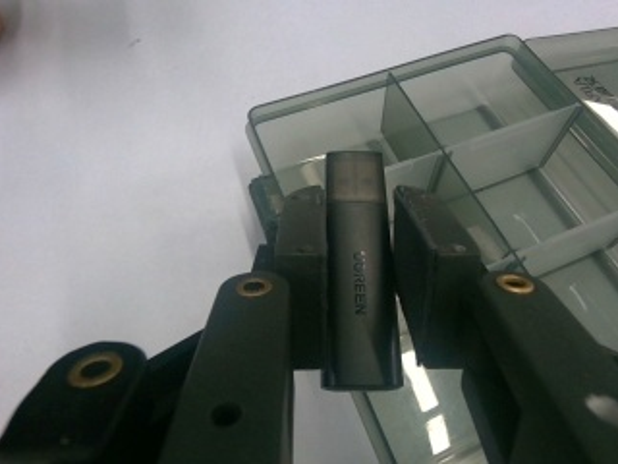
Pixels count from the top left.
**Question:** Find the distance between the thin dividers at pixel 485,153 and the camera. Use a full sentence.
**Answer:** Seen from the camera, the thin dividers at pixel 485,153 lies at a depth of 167mm.

